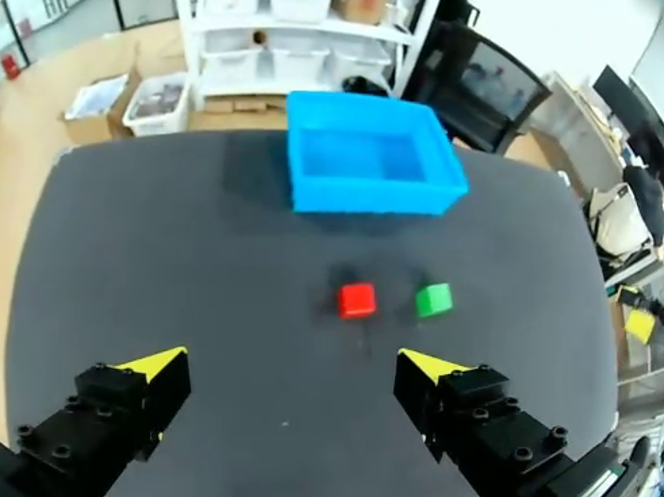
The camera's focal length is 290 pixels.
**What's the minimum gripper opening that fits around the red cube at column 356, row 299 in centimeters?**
3.9 cm

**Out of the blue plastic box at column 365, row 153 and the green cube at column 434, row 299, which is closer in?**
The green cube

